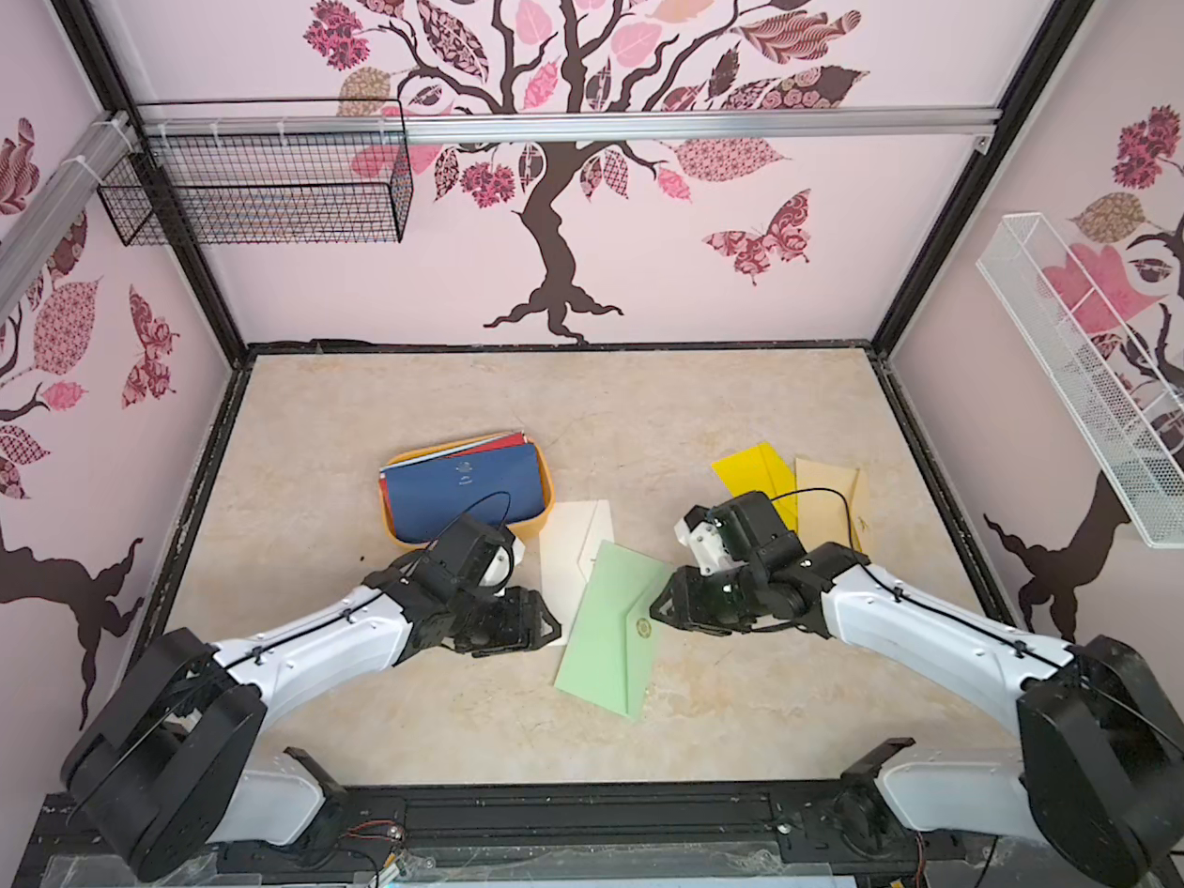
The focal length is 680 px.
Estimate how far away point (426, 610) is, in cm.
62.7
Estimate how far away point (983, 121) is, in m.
0.96
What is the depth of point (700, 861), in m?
0.74
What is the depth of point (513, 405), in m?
1.16
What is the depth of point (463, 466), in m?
0.97
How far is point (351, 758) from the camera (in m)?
0.81
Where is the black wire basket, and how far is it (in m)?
(154, 196), 1.000 m
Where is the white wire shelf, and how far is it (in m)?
(1094, 377), 0.821 m
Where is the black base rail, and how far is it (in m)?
(787, 833), 0.744 m
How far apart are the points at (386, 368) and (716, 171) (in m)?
0.64
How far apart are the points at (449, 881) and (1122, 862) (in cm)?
58.7
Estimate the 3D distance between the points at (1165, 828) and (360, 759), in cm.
72.8
